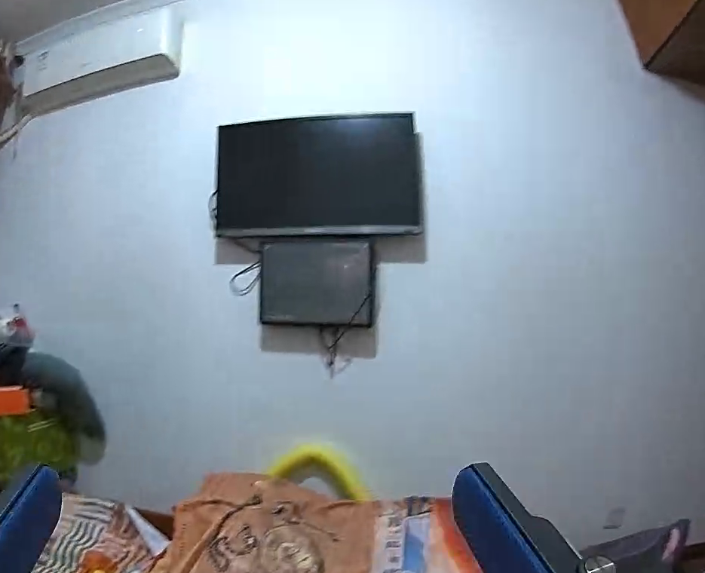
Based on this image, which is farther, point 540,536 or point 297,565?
point 297,565

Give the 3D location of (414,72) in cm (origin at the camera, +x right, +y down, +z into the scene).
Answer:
(27.3, -83.2, 167.9)

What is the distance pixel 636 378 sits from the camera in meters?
1.523

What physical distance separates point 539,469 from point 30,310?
2.270 meters

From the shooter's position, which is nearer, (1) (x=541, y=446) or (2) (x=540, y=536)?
(2) (x=540, y=536)

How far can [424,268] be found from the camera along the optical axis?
1.628 m

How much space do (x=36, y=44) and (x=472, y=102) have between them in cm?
218.0

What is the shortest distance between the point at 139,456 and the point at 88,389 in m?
0.355

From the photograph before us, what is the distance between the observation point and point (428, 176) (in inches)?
64.88

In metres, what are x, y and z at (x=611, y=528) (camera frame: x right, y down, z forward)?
(1.111, 0.902, 1.489)

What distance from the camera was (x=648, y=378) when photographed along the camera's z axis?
4.977 feet

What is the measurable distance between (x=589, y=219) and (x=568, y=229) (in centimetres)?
10.4

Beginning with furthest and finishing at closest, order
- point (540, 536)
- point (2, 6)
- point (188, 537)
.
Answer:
1. point (2, 6)
2. point (188, 537)
3. point (540, 536)

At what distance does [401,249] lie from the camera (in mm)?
1639

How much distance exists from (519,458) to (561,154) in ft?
3.677

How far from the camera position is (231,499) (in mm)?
814

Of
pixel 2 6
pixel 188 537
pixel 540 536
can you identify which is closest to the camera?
pixel 540 536

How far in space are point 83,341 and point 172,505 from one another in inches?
31.63

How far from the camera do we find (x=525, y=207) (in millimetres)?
1608

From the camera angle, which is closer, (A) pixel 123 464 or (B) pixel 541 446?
(B) pixel 541 446

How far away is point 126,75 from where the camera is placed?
1.730 m

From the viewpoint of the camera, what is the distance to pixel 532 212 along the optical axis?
1605mm

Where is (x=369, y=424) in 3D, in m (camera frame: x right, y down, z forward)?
(0.068, 0.486, 1.610)
